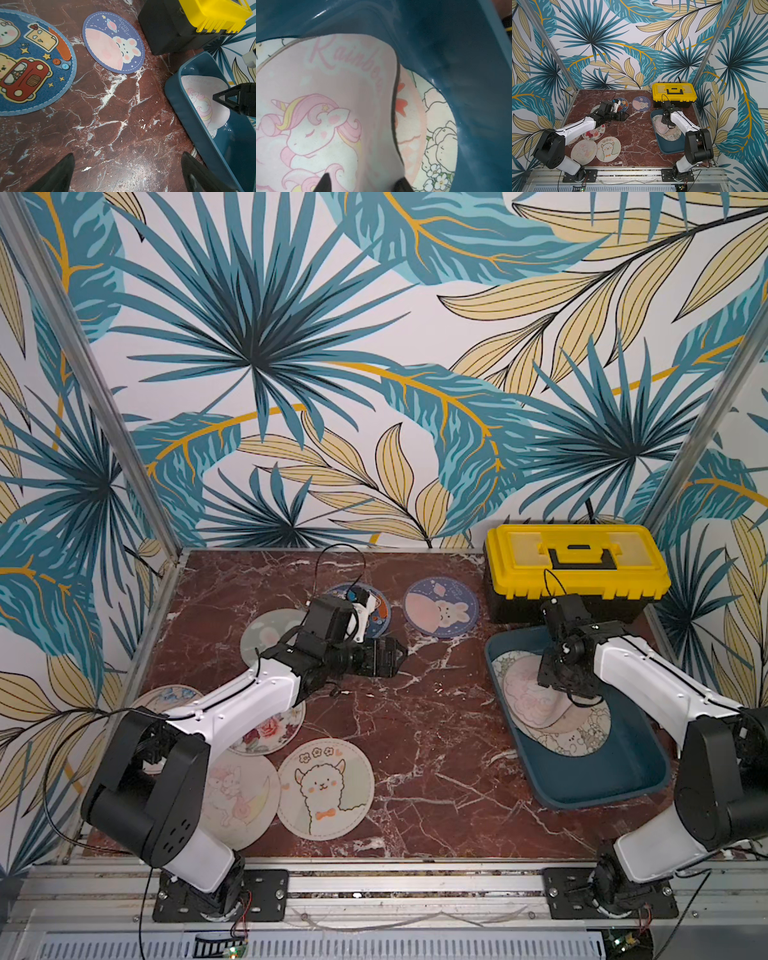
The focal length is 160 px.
distance camera the unicorn coaster near (305, 122)
(in centimetres) Leave out the unit.
13.3
how far away is the point at (308, 139) from the camera in this shot
(in centimetres) Leave out the unit.
13.4
Would you say the point at (445, 183) lies more than 14 cm from where the camera is? Answer yes or no.
Yes
Quick one: the point at (417, 162) nearer the lens than the point at (348, 188)? Answer yes or no.
No
Estimate depth: the point at (265, 179). (in centimetres) Leave out the unit.
12.9
camera to the point at (343, 115) distance pls
(in centimetres) Leave out the unit.
13.8
The point at (267, 158) — depth? (in centimetres) Leave out the unit.
12.8
